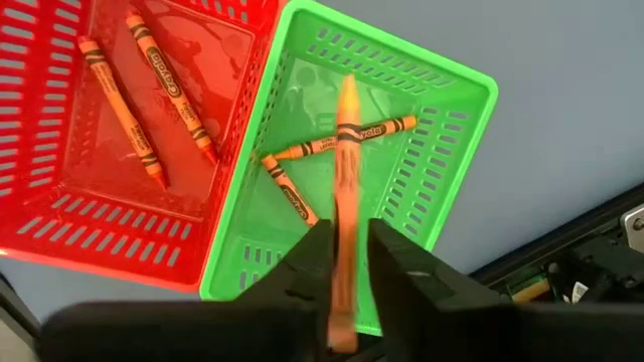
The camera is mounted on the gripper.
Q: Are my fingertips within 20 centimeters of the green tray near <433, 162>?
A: Yes
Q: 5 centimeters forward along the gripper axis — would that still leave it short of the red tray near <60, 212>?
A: Yes
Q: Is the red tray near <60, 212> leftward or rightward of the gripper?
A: The red tray near <60, 212>? left.
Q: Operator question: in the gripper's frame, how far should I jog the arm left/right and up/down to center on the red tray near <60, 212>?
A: The gripper should go 15.5 centimeters to the left and 2.5 centimeters down.
